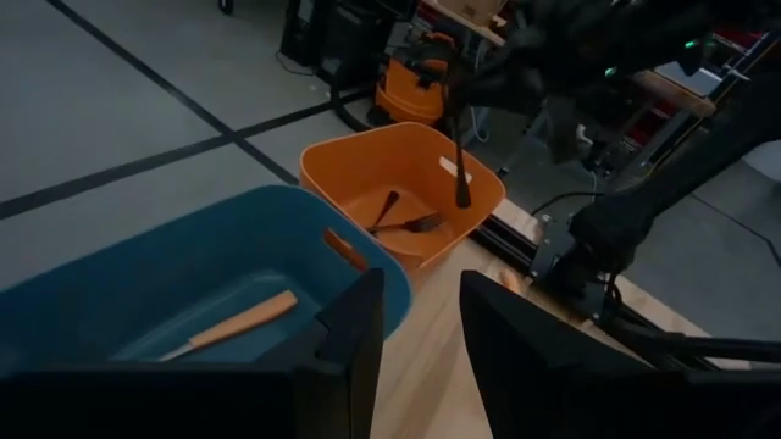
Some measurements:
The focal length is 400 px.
If a hand at the photo's centre retreats from the blue bin at [117, 306], does it go right or left?
Answer:
right
Does a leftward nudge carry the handle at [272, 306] toward the centre or away from the centre of the image?
Answer:
away from the centre
If a crop mistakenly cut the handle out of the photo, which half was kept, left or right?
Answer:
right
